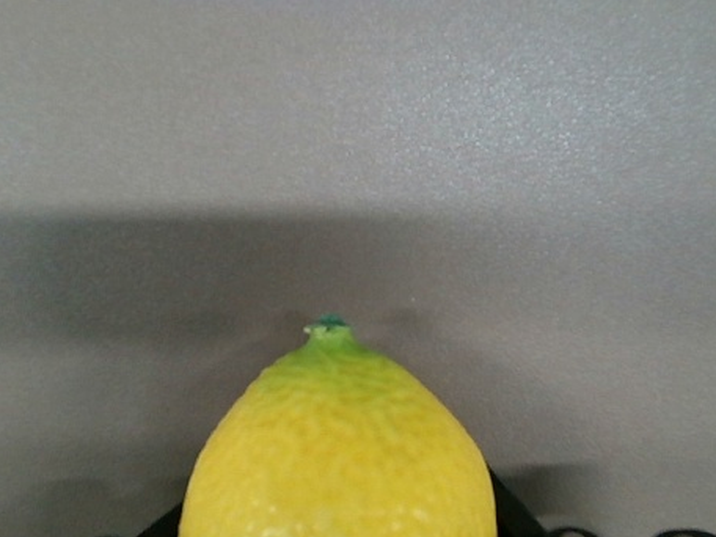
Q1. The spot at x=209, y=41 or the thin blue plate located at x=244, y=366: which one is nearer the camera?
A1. Not found

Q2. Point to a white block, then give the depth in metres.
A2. No white block in this image

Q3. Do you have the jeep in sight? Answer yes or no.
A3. No

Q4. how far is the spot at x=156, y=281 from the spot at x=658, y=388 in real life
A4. 0.118 m

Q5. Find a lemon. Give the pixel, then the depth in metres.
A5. x=341, y=485, 0.088 m

